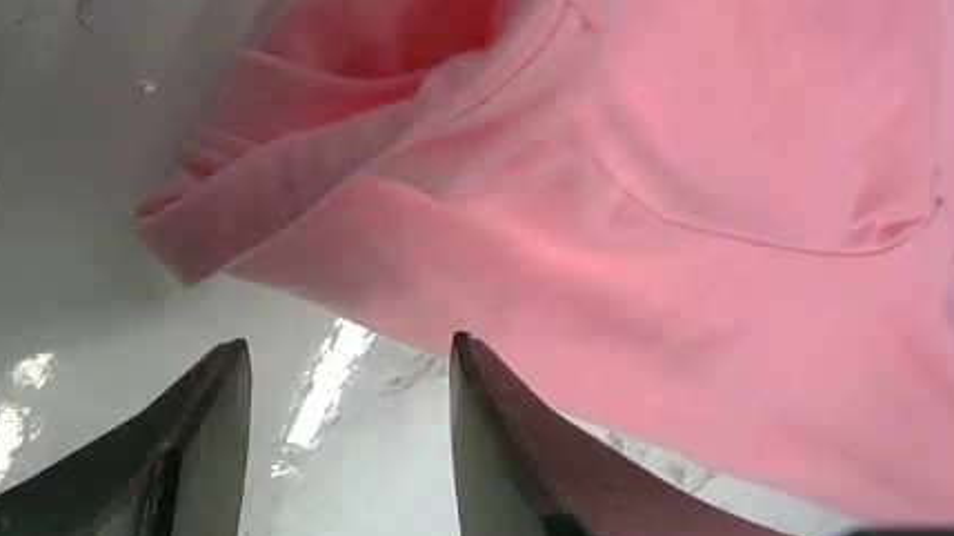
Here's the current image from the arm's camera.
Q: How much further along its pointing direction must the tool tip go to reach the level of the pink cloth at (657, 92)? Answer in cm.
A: Approx. 7.0 cm
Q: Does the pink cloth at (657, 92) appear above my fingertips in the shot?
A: Yep
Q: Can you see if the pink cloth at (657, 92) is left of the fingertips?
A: Nope
